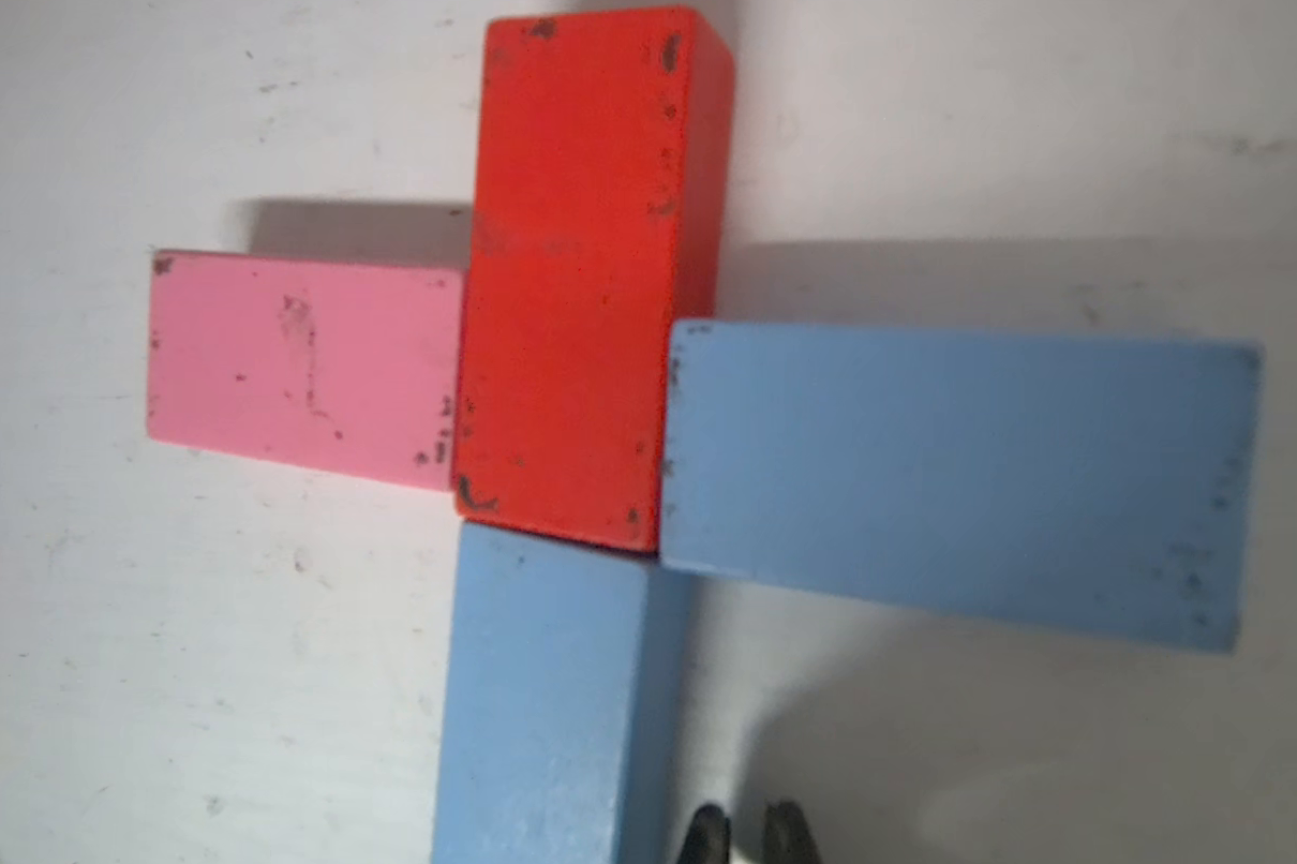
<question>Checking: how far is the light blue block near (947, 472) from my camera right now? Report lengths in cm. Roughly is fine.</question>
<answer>Approximately 8 centimeters</answer>
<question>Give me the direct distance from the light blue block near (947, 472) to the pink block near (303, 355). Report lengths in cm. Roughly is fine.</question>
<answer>Approximately 9 centimeters</answer>
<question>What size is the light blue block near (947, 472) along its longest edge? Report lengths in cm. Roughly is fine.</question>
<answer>Approximately 6 centimeters</answer>
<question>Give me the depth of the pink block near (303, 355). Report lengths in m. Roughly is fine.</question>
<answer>Approximately 0.10 meters</answer>
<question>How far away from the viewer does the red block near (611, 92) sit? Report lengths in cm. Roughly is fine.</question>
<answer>Approximately 9 centimeters</answer>
